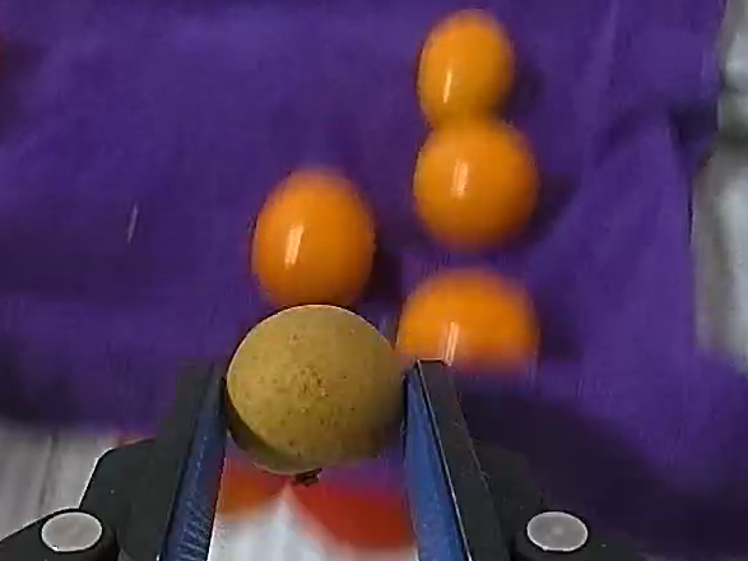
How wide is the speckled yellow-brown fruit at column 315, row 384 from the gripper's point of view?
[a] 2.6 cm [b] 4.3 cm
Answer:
a
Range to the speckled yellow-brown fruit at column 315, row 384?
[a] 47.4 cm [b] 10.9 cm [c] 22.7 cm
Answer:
b
